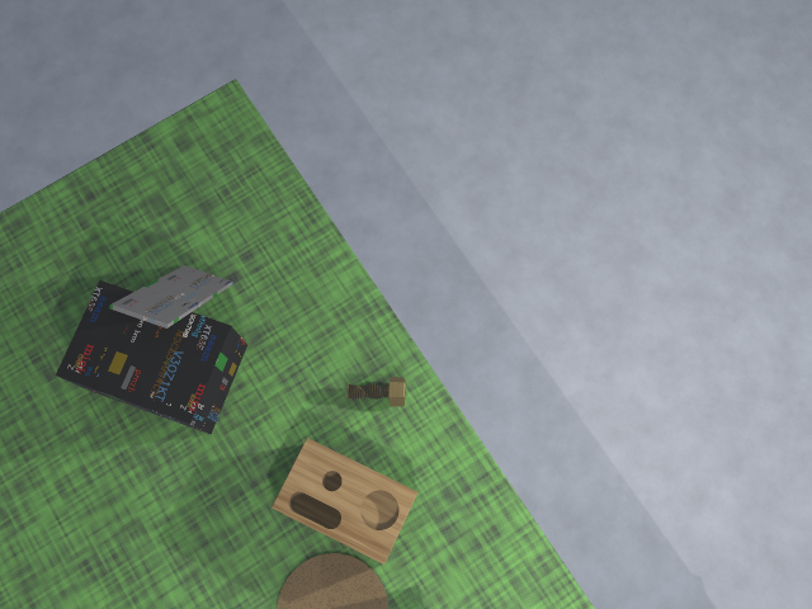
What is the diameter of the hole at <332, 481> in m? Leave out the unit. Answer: 0.02
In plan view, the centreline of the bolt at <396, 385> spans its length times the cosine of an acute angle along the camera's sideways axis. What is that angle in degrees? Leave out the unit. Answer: 0
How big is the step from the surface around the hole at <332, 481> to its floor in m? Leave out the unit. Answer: 0.02
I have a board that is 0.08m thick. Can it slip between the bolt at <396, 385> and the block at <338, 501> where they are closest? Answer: No.
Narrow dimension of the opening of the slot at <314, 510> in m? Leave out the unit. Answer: 0.02
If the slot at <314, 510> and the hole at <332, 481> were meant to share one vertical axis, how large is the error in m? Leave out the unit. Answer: 0.03
